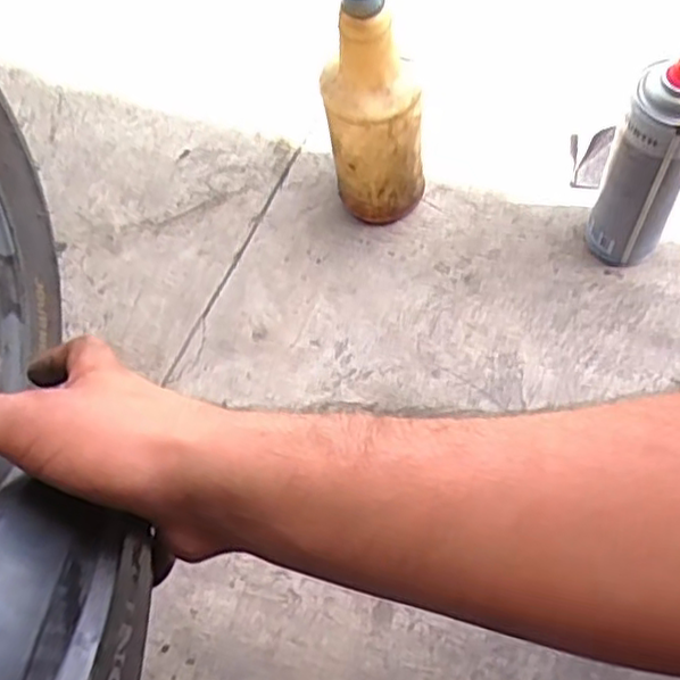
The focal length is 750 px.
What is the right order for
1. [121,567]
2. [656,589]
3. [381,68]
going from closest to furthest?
[656,589] < [121,567] < [381,68]

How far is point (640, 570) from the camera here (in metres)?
0.232

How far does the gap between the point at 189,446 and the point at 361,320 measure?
41.2 centimetres

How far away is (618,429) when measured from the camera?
247 millimetres

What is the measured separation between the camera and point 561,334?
65.0 cm

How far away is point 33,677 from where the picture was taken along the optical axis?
278 millimetres

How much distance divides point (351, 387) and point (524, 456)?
0.407 m

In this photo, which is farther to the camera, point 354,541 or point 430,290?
point 430,290

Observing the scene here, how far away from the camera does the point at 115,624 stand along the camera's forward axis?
321 mm

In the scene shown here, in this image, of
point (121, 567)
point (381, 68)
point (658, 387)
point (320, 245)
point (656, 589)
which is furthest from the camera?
point (320, 245)

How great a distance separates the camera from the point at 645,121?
0.504m

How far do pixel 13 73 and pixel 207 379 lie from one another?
17.00 inches

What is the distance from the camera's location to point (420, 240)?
703 mm

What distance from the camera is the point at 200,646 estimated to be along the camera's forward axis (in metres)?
0.579

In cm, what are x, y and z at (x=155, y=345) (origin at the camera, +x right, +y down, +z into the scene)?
(-16.4, 0.4, 67.9)

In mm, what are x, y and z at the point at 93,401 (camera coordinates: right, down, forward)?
(-91, 23, 284)

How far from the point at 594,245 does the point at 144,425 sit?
51.5cm

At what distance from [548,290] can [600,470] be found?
44.8 centimetres

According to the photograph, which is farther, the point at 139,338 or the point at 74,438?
the point at 139,338

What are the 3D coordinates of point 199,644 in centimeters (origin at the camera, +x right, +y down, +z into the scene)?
(-10.4, 22.6, 57.9)

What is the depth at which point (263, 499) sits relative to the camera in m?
0.269

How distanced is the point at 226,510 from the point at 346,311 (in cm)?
41.7
